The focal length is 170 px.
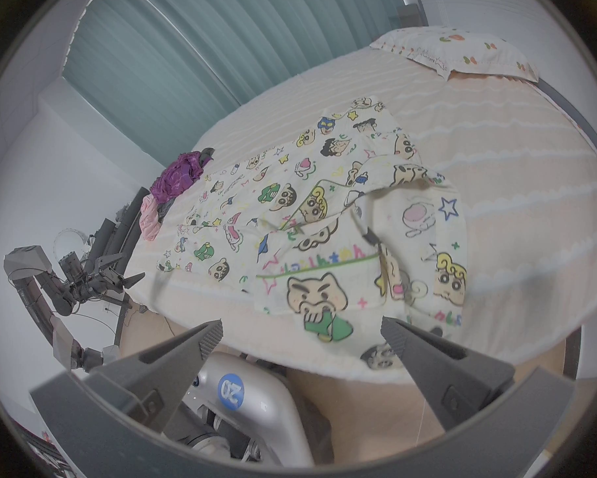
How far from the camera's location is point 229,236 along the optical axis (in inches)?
11.14

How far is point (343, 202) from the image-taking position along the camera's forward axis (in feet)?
0.707

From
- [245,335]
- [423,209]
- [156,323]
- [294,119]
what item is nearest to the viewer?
[423,209]

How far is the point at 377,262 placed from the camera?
0.384 feet

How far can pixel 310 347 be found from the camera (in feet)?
0.530

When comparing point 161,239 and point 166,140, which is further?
point 166,140

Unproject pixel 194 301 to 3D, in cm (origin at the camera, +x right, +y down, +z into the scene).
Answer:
(-19.5, 11.8, 27.8)

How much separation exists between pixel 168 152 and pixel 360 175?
267.4cm

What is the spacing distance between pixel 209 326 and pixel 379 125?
347mm

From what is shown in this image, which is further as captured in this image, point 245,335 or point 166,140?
point 166,140

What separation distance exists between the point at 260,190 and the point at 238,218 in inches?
2.87

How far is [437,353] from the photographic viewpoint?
4.5 cm

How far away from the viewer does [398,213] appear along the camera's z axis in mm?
171

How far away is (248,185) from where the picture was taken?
14.01 inches

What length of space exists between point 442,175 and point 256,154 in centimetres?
42.3

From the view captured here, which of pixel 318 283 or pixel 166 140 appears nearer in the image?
pixel 318 283

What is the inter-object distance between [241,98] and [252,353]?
1.872m

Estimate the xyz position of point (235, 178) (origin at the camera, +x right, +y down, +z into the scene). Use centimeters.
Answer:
(-16.6, -15.7, 41.4)

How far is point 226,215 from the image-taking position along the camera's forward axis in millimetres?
343

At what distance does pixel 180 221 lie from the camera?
0.501 metres

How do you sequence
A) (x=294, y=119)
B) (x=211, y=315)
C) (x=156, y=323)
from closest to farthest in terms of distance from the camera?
(x=211, y=315)
(x=294, y=119)
(x=156, y=323)

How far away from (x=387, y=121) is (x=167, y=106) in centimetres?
222.6

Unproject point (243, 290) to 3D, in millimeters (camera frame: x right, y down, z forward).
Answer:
(-75, 70, 222)
